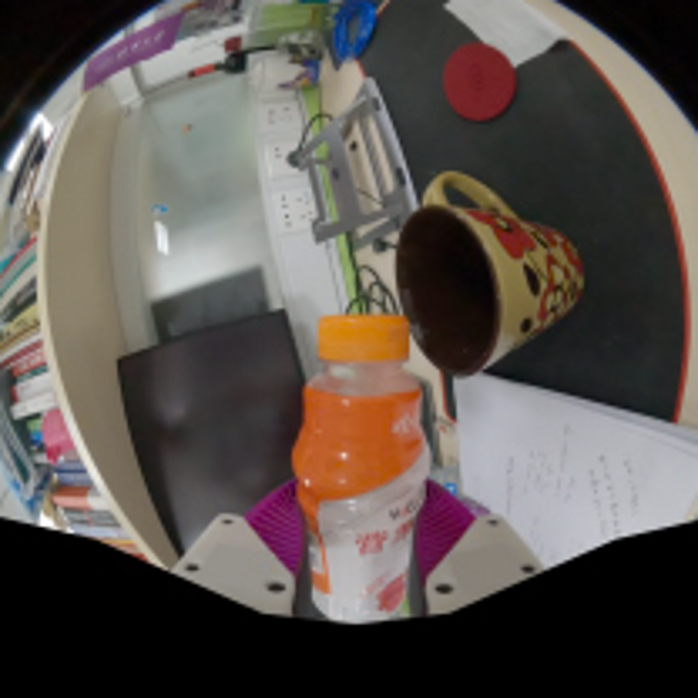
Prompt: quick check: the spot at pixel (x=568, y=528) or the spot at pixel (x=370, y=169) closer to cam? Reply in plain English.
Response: It looks like the spot at pixel (x=568, y=528) is nearer.

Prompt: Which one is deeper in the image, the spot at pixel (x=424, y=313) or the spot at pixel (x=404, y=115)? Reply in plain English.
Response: It would be the spot at pixel (x=404, y=115).

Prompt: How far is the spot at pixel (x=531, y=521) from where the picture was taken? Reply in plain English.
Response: The spot at pixel (x=531, y=521) sits about 22.1 cm away.

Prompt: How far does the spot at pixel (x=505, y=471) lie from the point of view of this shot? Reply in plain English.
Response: I'd say 25.8 cm.

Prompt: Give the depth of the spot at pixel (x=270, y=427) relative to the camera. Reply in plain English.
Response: I'd estimate 44.3 cm.

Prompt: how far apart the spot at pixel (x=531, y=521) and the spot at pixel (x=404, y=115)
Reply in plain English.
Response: Close to 46.4 cm.

